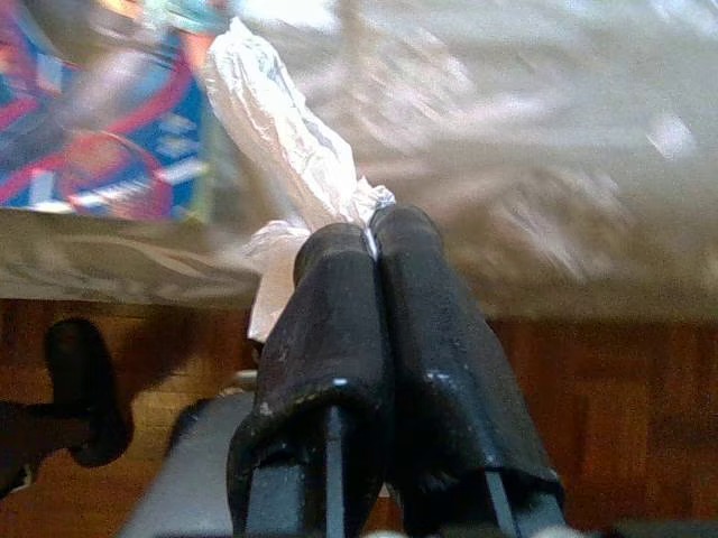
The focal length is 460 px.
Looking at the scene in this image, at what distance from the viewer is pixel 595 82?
9.56 inches

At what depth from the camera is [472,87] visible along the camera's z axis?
23.5 centimetres

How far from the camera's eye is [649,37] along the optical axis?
9.66 inches

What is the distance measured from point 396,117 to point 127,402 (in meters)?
0.690

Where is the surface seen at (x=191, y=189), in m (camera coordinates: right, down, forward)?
(-0.077, -0.036, 0.208)

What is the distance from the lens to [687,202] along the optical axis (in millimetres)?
262

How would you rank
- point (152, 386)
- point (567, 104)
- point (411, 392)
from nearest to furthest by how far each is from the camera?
point (411, 392)
point (567, 104)
point (152, 386)

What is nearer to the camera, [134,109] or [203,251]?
[134,109]

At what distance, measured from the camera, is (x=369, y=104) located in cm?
22.9

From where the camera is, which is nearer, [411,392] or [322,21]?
[411,392]

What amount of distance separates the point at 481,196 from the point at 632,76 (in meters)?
0.105

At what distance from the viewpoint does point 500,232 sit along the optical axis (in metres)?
0.264

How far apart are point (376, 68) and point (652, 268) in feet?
0.715

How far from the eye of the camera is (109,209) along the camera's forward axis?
20.7 cm

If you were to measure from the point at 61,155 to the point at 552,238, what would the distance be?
262 mm

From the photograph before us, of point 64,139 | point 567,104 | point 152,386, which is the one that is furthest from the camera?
point 152,386

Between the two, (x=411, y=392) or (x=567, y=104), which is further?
(x=567, y=104)

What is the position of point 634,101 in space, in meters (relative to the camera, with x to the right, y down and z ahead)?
(0.153, -0.092, 0.246)

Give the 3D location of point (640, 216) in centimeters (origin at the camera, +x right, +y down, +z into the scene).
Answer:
(16.7, -3.0, 26.4)

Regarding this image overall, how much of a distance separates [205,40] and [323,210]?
0.475 ft

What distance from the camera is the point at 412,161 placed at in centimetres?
23.8

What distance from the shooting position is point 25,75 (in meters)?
0.200

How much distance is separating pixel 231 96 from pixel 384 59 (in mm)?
133
